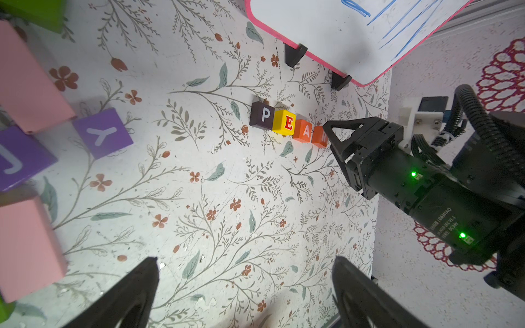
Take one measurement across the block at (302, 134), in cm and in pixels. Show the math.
Real size ≈ 3.5 cm
Endpoints: (301, 142), (305, 120)
Apparent size = sqrt((305 - 301)^2 + (142 - 120)^2) = 22 px
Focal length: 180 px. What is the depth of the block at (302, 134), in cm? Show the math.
Distance = focal length * real size / apparent size = 180 * 3.5 / 22 = 28.6 cm
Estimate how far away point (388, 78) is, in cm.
54.5
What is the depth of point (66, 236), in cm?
14.8
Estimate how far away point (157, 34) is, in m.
0.18
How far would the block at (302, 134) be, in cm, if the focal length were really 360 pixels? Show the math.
Distance = focal length * real size / apparent size = 360 * 3.5 / 22 = 57.3 cm
